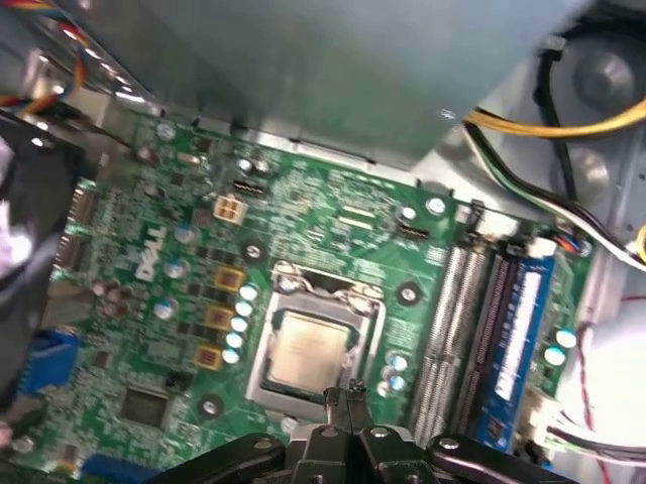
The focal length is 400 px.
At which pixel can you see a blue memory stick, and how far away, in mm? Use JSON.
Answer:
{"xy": [515, 323], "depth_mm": 171}

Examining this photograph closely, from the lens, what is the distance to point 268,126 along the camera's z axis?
0.615 feet

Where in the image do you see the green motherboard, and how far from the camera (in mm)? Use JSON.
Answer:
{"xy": [152, 304], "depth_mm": 187}

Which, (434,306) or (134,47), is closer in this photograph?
(134,47)

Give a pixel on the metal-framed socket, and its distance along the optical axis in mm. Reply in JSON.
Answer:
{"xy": [264, 344], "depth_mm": 181}

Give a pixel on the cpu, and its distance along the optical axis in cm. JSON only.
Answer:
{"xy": [304, 351], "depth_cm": 18.1}

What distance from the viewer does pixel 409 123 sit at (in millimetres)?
139

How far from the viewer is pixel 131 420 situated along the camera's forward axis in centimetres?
18.3

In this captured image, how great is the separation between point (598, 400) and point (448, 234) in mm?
113

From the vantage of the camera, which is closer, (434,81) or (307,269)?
(434,81)

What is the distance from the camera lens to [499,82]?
0.321ft

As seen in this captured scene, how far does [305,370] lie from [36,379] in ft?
0.366

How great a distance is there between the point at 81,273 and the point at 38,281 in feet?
0.177

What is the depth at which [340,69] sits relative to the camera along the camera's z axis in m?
0.114

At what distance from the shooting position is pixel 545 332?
0.603 ft

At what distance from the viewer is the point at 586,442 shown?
150mm

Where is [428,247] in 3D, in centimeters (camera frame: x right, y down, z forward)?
(5.0, 0.0, 18.9)

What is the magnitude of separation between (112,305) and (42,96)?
0.287ft

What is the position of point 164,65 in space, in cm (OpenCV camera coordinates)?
(-6.0, -6.8, 14.8)

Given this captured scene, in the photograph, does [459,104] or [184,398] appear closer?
[459,104]

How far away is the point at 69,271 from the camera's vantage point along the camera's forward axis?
18.5cm
